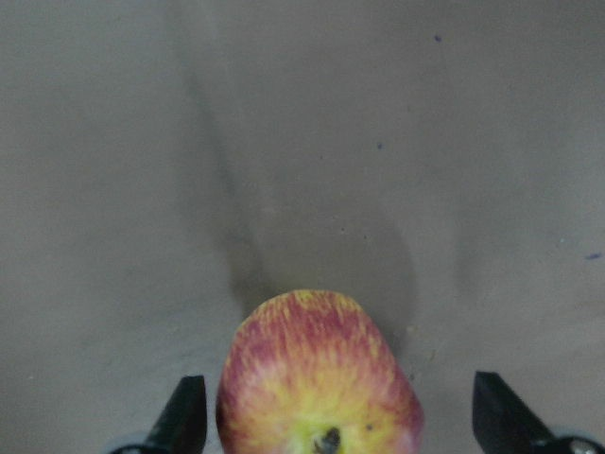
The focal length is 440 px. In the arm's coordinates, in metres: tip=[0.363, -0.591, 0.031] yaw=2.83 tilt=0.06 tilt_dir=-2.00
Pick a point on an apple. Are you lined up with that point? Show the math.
Apple: at (314, 383)
Where the gripper would land: (337, 388)
Error right in the picture ≈ -0.009 m
Error up in the picture ≈ 0.019 m
Picture right, in the arm's axes = (cos(yaw), sin(yaw)) = (cos(2.83), sin(2.83)) = (-0.952, 0.307)
Picture up, in the arm's axes = (-sin(yaw), cos(yaw)) = (-0.307, -0.952)
Move = error right · picture right + error up · picture up = -0.009 · (-0.952, 0.307) + 0.019 · (-0.307, -0.952) = (0.003, -0.021) m
New position = tip + move = (0.363, -0.591) + (0.003, -0.021) = (0.366, -0.612) m
Length of the move = √(0.003² + (-0.021)²) = 0.021 m
Lined up (within 0.02 m)? 0.021 ≥ 0.02, so no
